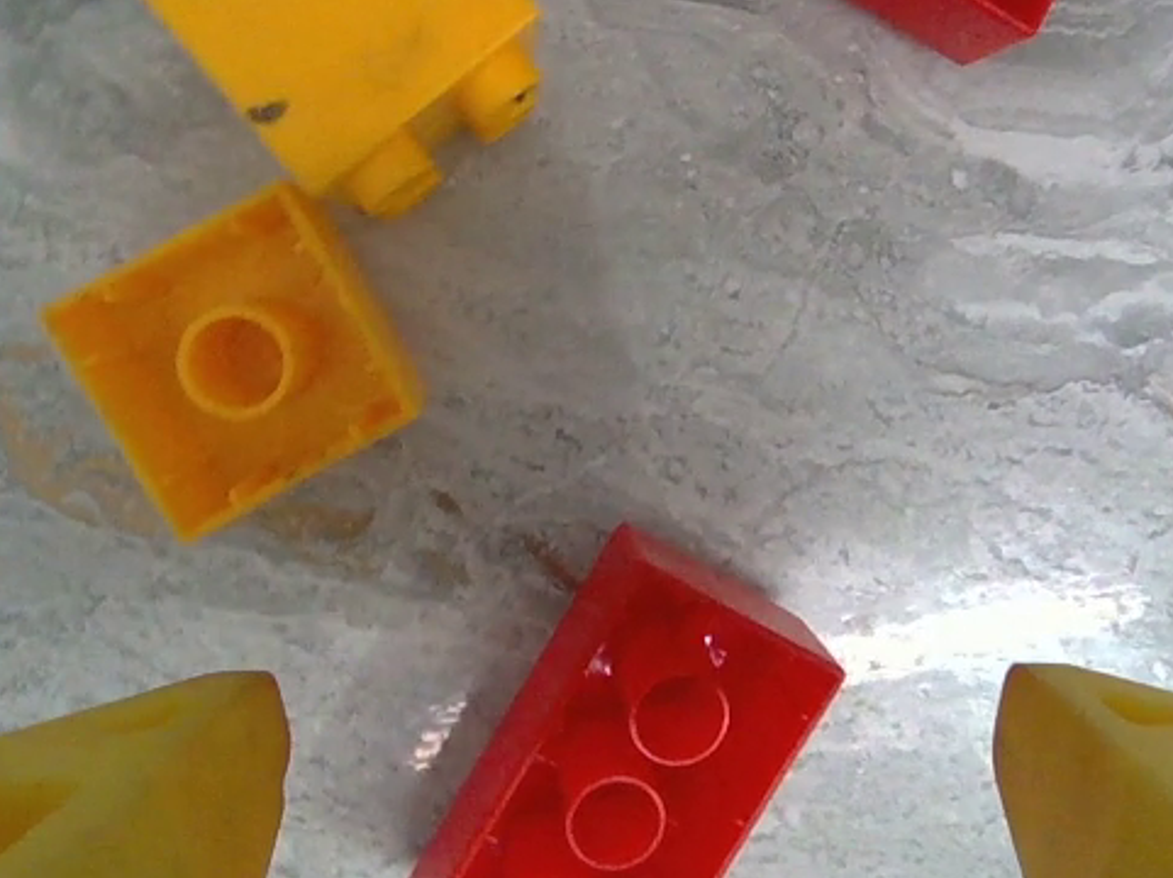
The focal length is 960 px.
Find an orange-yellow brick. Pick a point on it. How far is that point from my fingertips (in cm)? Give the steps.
Where the fingertips would meet: at (637, 722), depth ≈ 9.3 cm
Orange-yellow brick: at (235, 354), depth ≈ 11.6 cm
Ahead = object depth − fingertip depth = 11.6 − 9.3 = 2.3 cm
Right of the fingertips ≈ -4.9 cm
Down from the fingertips ≈ -3.6 cm
Total distance = √(ahead² + right² + down²) = √(2.3² + (-4.9)² + (-3.6)²) = 6.5 cm
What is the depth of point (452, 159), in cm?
13.3
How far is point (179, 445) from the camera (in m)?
0.11
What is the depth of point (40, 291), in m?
0.13
